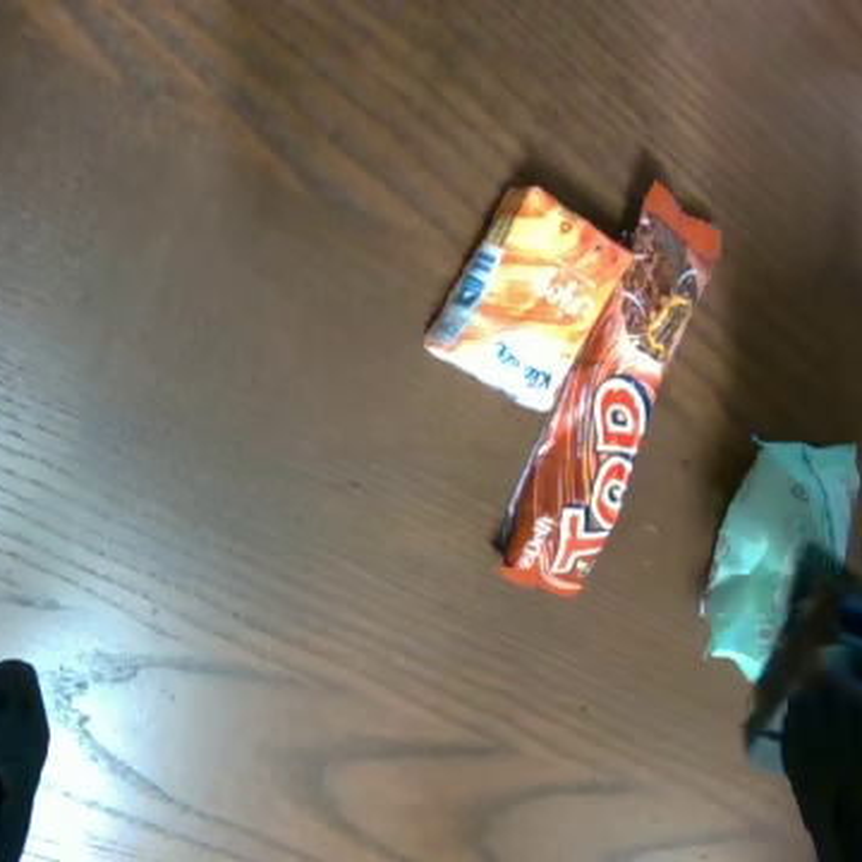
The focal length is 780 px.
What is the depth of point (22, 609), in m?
0.30
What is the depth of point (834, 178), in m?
0.36
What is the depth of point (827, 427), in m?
0.39
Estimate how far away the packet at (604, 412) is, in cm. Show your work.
Actual size: about 16.8 cm
Edges: (531, 584), (689, 217)
Size in pixels = sqrt((689 - 531)^2 + (584 - 217)^2) = 400 px
Distance from the camera = focal length * actual size / size in pixels = 780 * 16.8 / 400 = 32.8 cm
